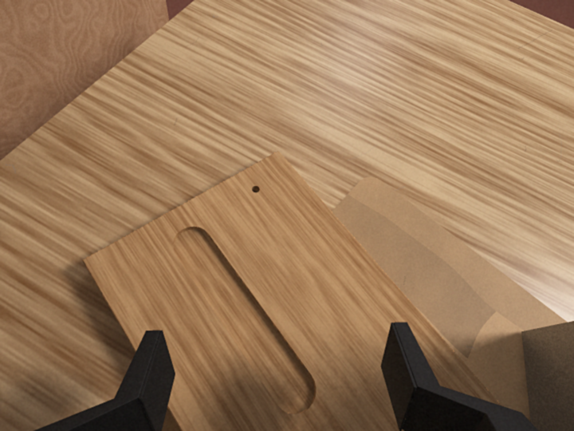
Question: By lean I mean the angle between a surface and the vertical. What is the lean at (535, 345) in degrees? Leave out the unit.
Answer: 0

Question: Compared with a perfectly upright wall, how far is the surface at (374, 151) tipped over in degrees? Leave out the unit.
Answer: 90

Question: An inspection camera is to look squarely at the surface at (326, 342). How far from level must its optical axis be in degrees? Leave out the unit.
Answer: 90

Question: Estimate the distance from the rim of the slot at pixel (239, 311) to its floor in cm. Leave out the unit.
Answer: 0.3

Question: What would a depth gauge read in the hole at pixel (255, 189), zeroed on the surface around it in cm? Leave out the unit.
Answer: 0.5

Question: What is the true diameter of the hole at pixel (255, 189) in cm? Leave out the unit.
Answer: 0.4

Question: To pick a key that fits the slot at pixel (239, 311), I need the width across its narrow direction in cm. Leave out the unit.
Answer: 1.8

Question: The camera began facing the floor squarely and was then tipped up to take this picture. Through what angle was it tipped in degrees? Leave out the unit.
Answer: 27

